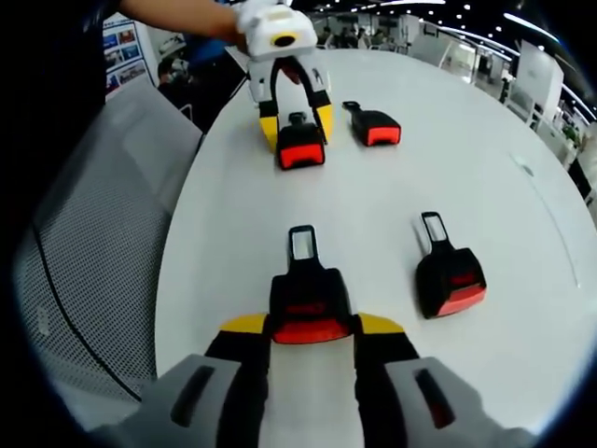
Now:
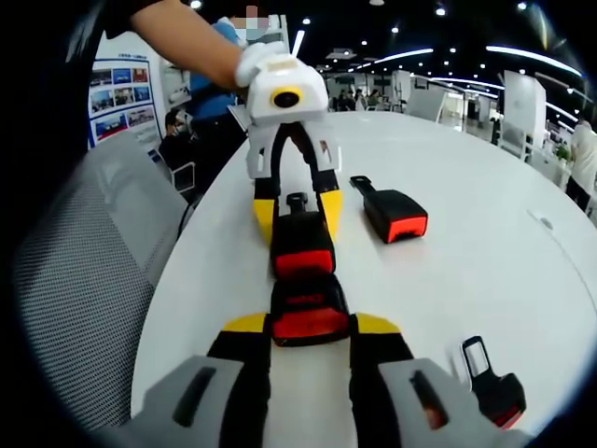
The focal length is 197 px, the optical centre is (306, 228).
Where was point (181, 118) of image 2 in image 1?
[177, 65]
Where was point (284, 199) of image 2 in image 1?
[286, 116]
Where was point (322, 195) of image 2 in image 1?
[317, 109]
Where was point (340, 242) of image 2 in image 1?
[330, 145]
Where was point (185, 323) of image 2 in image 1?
[206, 212]
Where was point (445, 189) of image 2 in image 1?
[429, 118]
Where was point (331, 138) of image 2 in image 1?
[321, 66]
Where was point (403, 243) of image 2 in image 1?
[380, 147]
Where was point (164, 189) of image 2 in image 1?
[178, 120]
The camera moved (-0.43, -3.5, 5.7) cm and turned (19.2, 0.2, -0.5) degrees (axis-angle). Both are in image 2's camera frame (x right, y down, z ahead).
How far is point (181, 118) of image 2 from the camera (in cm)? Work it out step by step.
Same point in image 1: (177, 65)
Lens distortion: too large to triangulate
Depth by eye ≈ 78.0 cm
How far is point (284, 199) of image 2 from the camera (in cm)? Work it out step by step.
Same point in image 1: (286, 116)
Lens distortion: too large to triangulate
Depth by eye ≈ 27.8 cm
